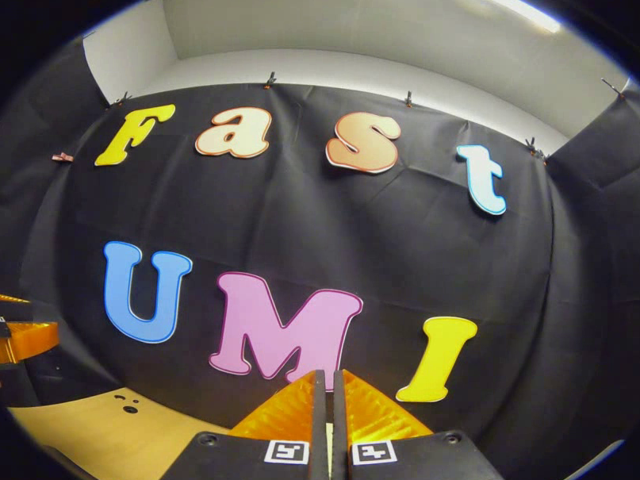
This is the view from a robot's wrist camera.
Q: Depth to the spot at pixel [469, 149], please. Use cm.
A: 70.3 cm
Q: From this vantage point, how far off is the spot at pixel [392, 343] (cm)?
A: 54.6 cm
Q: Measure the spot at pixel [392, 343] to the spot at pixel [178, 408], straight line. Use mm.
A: 728 mm
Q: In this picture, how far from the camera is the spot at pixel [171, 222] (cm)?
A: 59.0 cm
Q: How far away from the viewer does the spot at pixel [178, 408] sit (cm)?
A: 55.0 cm
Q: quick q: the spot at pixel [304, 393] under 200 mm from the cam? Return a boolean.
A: true
